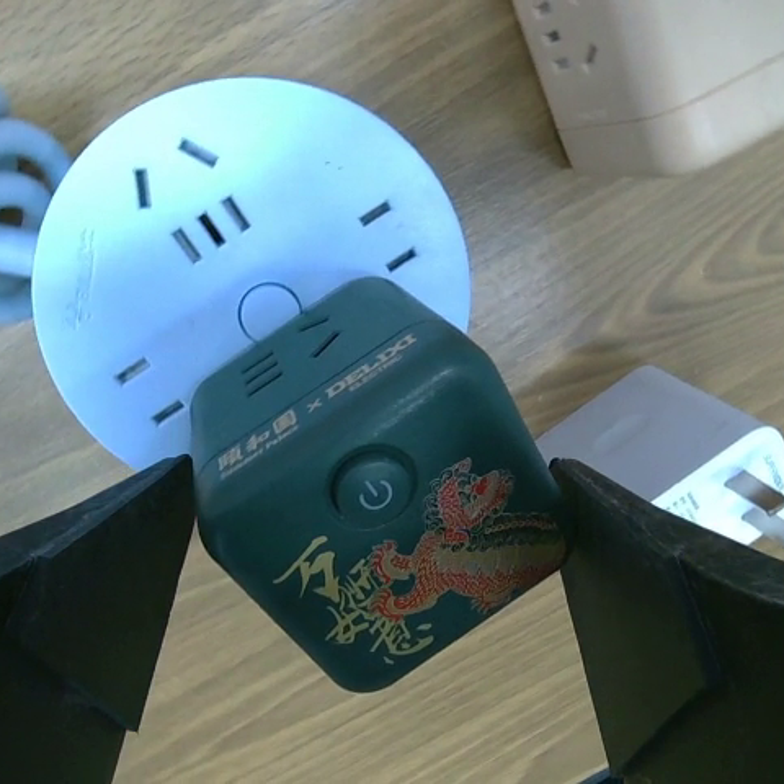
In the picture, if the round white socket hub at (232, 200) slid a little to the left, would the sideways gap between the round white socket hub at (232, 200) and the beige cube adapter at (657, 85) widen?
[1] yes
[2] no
1
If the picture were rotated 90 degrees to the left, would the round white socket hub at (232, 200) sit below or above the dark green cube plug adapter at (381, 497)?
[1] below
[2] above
1
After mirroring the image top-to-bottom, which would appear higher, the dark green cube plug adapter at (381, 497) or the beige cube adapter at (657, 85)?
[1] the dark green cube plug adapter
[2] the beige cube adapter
1
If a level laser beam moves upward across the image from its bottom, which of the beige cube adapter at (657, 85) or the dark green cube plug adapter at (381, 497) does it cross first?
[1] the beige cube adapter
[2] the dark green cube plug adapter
2
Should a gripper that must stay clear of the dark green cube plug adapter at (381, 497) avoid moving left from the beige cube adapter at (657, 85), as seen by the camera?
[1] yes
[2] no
1
